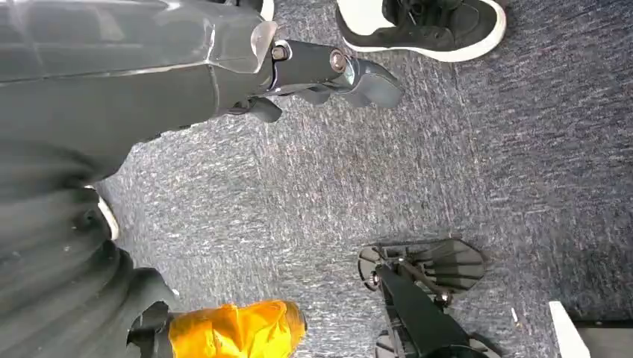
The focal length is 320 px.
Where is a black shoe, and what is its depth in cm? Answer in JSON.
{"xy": [451, 30], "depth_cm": 49.0}
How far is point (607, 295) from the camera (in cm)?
48.2
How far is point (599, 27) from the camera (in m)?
0.457
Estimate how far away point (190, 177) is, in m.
0.898
